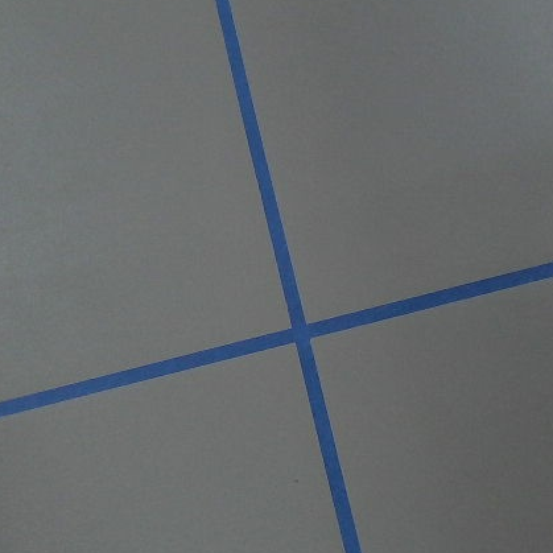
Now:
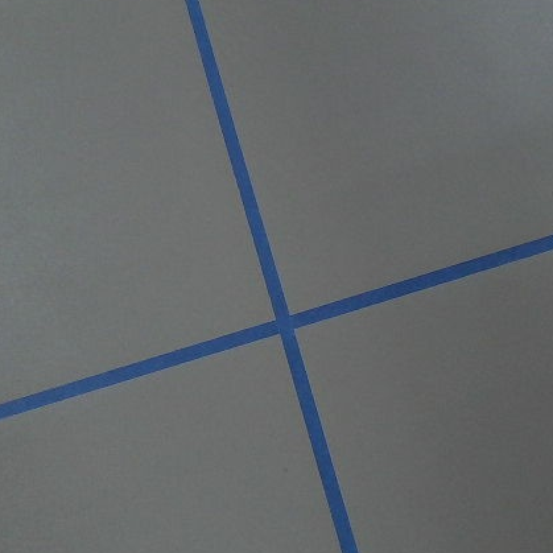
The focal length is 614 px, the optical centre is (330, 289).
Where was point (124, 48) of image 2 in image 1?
[150, 42]
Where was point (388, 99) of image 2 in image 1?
[416, 108]
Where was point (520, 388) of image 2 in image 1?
[537, 410]
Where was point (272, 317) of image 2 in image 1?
[288, 325]
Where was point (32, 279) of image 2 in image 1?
[48, 274]
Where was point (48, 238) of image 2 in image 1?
[65, 233]
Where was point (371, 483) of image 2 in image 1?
[381, 498]
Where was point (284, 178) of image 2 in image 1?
[307, 184]
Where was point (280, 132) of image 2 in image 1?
[305, 136]
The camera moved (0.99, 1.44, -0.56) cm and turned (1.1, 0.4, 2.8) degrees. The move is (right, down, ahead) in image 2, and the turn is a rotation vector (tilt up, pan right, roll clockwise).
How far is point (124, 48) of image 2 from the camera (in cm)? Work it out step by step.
Match in image 1: (150, 42)
Lens distortion: small
Without the rotation = (150, 42) rotated by (-1.1, -0.4, -2.8) degrees = (135, 64)
Shift in y = 64 − 48 = 16 px
Pixels from centre = 64 − 289 = -225 px
Depth = (focal length × move down − pixels from centre × move ahead) ÷ shift = (614 × 1.44 − (-225) × (-0.56)) ÷ 16 = (884.16 − 126) ÷ 16 = 758.16 ÷ 16 = 47.4 cm
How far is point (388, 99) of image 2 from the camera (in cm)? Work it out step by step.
Match in image 1: (416, 108)
Lens distortion: small
Without the rotation = (416, 108) rotated by (-1.1, -0.4, -2.8) degrees = (403, 117)
Shift in y = 117 − 99 = 18 px
Pixels from centre = 117 − 289 = -172 px
Depth = (focal length × move down − pixels from centre × move ahead) ÷ shift = (614 × 1.44 − (-172) × (-0.56)) ÷ 18 = (884.16 − 96.32) ÷ 18 = 787.84 ÷ 18 = 43.8 cm
